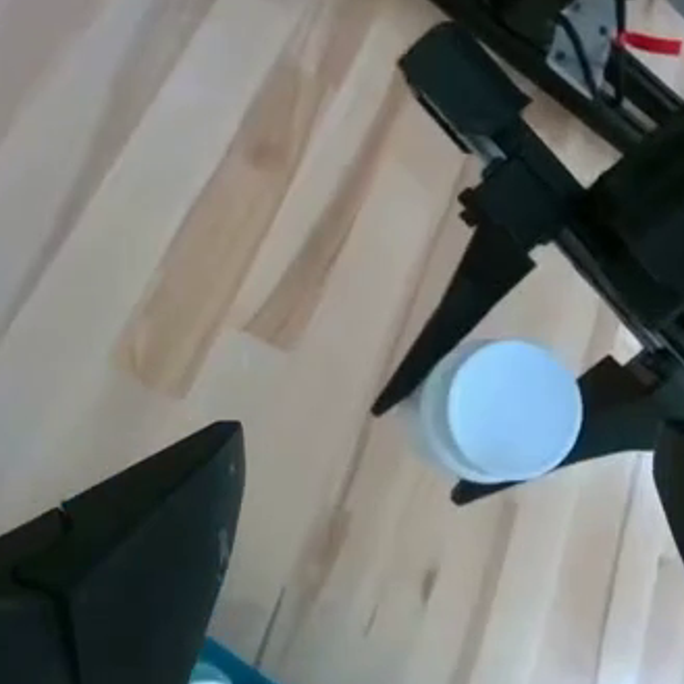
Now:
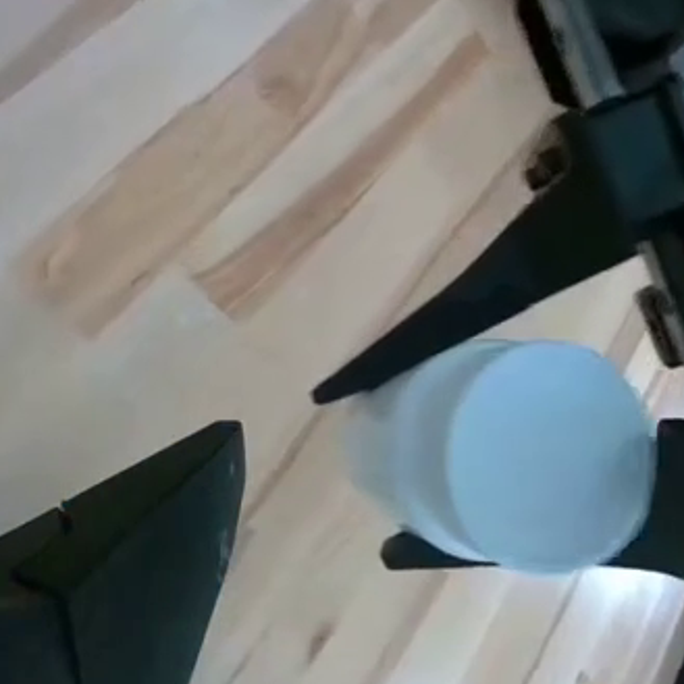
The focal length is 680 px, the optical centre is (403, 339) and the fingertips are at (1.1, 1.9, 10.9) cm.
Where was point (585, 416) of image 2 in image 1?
[532, 383]
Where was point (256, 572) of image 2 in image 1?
[361, 543]
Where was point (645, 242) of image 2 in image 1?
[552, 241]
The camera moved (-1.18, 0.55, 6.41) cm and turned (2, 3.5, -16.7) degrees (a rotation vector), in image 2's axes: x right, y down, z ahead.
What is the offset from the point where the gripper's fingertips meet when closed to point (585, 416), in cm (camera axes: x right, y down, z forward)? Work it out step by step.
Match in image 1: (532, 383)
Lens distortion: small
Corrected for the turn = (532, 383) rotated by (-2, -3.5, 16.7) degrees = (469, 435)
Disparity in x = 469 − 585 = -116 px
Pixels from centre = 469 − 403 = 66 px
Depth = (focal length × move right − pixels from centre × move ahead) / disparity = (680 × (-1.18) − 66 × 6.41) / (-116) = (-802.4 − 423.06) / (-116) = -1225.46 / (-116) = 10.6 cm
Right of the camera = (x − centre x) × depth / focal length = (585 − 403) × 10.6 / 680 = 2.8 cm
Down from the camera = (y − centre y) × depth / focal length = (416 − 339) × 10.6 / 680 = 1.2 cm
Offset = (right, down, depth) − fingertips = (2.8, 1.2, 10.6) − (1.1, 1.9, 10.9) = (1.7, -0.7, -0.3) cm
Would the fingertips close on that exact spot? yes
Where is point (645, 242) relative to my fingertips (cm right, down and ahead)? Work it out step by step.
Match in image 1: (552, 241)
Lens distortion: small
Corrected for the turn = (552, 241) rotated by (-2, -3.5, 16.7) degrees = (527, 306)
Disparity in x = 527 − 645 = -118 px
Pixels from centre = 527 − 403 = 124 px
Depth = (focal length × move right − pixels from centre × move ahead) / disparity = (680 × (-1.18) − 124 × 6.41) / (-118) = (-802.4 − 794.84) / (-118) = -1597.24 / (-118) = 13.5 cm
Right of the camera = (x − centre x) × depth / focal length = (645 − 403) × 13.5 / 680 = 4.8 cm
Down from the camera = (y − centre y) × depth / focal length = (242 − 339) × 13.5 / 680 = -1.9 cm
Offset = (right, down, depth) − fingertips = (4.8, -1.9, 13.5) − (1.1, 1.9, 10.9) = (3.7, -3.8, 2.6) cm
Would the fingertips close on that exact spot? no
